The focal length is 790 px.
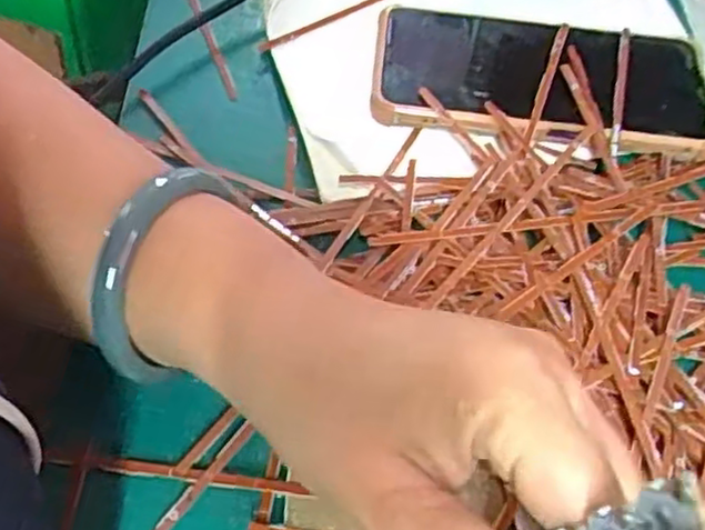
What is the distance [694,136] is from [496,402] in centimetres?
23.4

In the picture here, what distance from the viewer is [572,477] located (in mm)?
180

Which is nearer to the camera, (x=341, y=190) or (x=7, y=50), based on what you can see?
(x=7, y=50)

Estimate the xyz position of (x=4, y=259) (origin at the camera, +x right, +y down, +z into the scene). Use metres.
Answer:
(-0.111, -0.002, 0.250)

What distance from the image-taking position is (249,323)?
22.0 centimetres

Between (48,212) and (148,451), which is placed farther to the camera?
(148,451)

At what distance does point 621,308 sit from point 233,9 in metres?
0.245

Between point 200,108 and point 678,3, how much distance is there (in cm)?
28.3

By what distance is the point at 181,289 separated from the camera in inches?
9.07

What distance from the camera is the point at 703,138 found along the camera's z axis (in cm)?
36.3

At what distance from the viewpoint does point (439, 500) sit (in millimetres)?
194

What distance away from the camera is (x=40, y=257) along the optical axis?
24.8 cm

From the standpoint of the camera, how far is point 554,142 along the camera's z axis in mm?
371

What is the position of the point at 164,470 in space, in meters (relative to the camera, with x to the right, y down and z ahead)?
(-0.065, 0.071, 0.271)

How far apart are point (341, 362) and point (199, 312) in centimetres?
5.2

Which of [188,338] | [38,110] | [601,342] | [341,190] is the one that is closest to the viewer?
[188,338]

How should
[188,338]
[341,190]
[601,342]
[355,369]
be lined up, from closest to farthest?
[355,369]
[188,338]
[601,342]
[341,190]

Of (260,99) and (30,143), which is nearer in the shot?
(30,143)

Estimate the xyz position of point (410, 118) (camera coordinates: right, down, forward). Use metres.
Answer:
(0.027, -0.068, 0.367)

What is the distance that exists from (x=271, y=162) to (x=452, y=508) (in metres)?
0.213

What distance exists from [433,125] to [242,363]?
18.5 cm

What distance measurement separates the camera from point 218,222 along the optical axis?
0.242m

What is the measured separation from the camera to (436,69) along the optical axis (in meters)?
0.376
